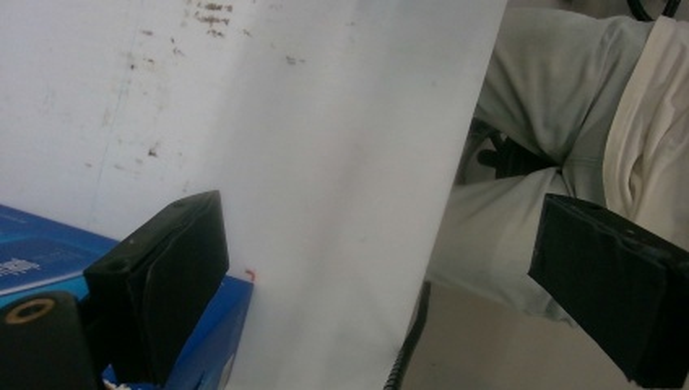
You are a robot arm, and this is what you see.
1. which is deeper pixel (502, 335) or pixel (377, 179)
Pixel (502, 335).
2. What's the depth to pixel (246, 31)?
0.299 metres.
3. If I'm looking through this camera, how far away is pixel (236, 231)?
0.307 metres.
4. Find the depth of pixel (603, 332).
0.074 metres.
